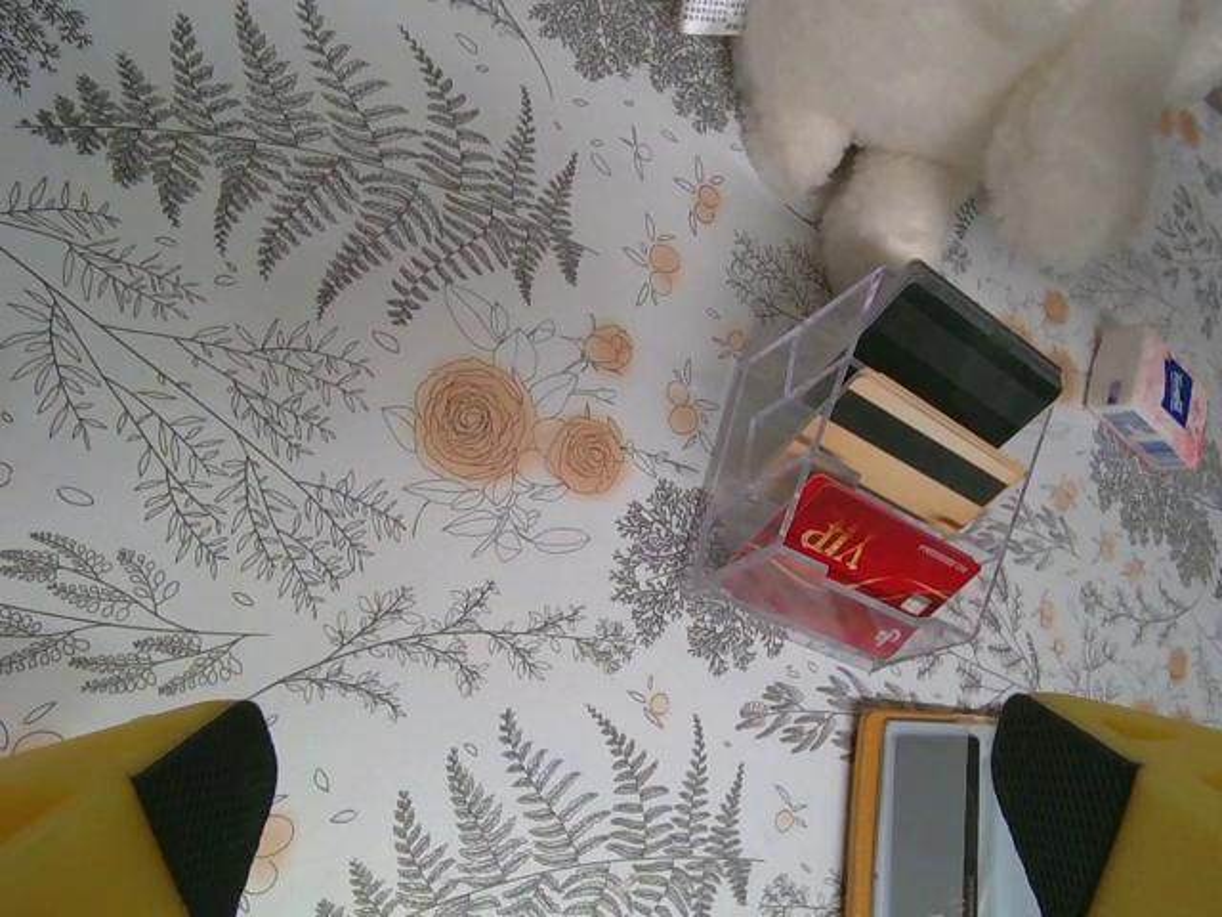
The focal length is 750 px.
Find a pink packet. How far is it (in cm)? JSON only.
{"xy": [1152, 394], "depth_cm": 39.4}
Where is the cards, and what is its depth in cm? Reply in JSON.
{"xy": [898, 545], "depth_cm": 26.8}
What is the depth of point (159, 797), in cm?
7.3
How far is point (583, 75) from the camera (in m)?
0.273
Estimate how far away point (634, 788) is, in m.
0.251
